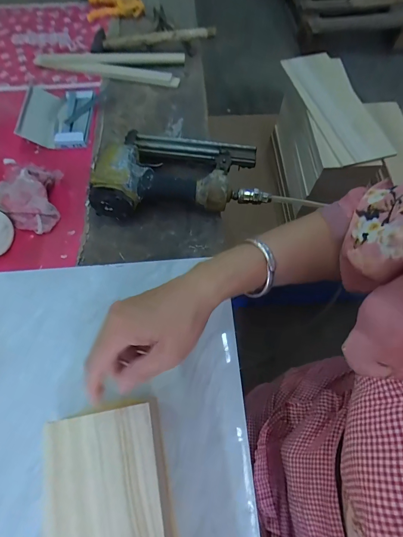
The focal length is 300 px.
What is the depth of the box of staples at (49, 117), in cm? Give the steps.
Edge pixels: (18, 118), (92, 118)
True span ≈ 13.1 cm
Span in the image = 92 − 18 = 74 px
Distance = focal length × true span ÷ span in the image = 300 × 13.1 ÷ 74 = 53.1 cm
